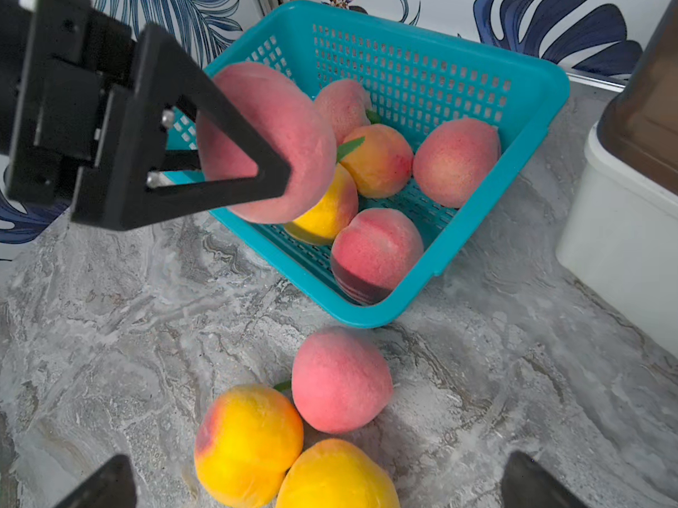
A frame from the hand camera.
Question: how much do we translate the arm in the plane at right angles to the fingers to target the teal basket near [545, 87]
Answer: 17.5 cm right; 7.2 cm up

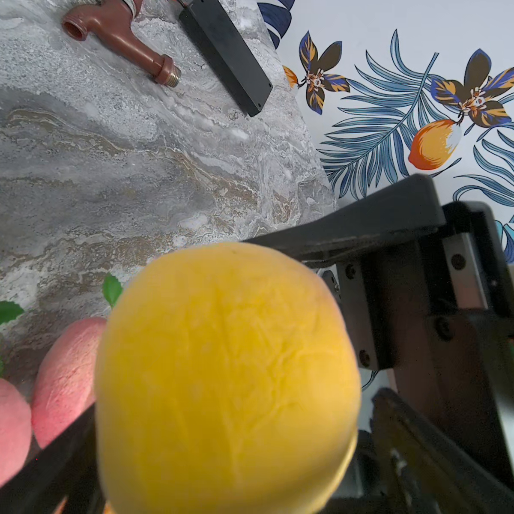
Question: how much do we translate the arm in the plane at right angles to the fingers to target the brown tap near [121, 42]
Answer: 11.9 cm left; 12.3 cm up

